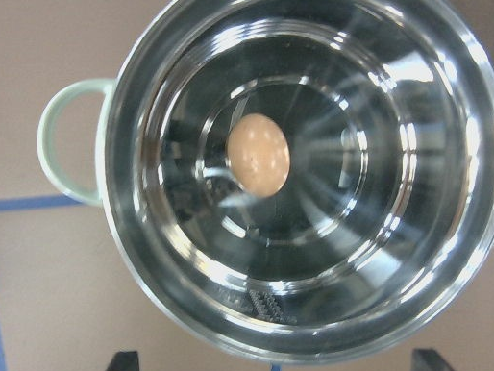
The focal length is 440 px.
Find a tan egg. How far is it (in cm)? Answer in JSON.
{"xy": [258, 147], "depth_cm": 32.3}
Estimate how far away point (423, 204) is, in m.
0.310
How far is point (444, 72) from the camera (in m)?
0.272
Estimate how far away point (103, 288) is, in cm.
37.4
